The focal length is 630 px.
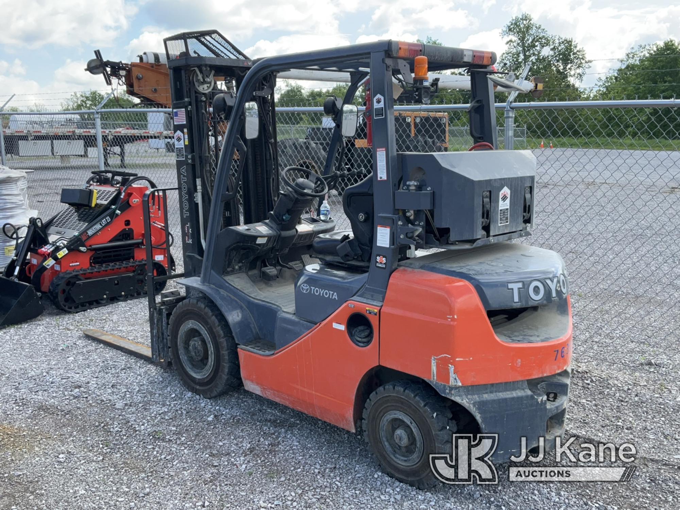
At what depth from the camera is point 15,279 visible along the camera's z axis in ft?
22.7

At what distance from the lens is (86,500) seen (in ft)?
11.4

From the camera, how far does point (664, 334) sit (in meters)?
5.83

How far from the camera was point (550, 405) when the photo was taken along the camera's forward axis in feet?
11.3

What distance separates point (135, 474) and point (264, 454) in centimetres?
77

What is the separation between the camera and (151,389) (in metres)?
4.92

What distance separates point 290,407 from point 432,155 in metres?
2.09

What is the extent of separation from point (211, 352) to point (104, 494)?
1.28 meters

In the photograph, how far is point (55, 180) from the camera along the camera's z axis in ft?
69.8

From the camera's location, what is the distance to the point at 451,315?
311 cm

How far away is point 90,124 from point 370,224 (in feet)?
32.0

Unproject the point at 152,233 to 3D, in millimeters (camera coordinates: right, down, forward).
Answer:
(-2113, -244, 7098)

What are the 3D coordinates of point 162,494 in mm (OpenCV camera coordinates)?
(-999, 1342, 3527)

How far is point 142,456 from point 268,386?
89 cm

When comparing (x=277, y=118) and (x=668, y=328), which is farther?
(x=277, y=118)

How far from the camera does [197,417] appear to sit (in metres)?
4.45

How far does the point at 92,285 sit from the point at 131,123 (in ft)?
13.3

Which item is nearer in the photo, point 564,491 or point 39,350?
point 564,491

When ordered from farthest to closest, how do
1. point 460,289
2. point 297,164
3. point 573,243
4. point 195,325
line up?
point 297,164 → point 573,243 → point 195,325 → point 460,289

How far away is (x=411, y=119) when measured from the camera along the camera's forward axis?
13836 millimetres

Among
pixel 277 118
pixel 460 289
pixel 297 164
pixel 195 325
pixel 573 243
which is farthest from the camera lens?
pixel 277 118

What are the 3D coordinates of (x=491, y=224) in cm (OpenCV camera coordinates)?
(81, -16, 334)

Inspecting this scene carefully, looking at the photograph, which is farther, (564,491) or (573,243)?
(573,243)
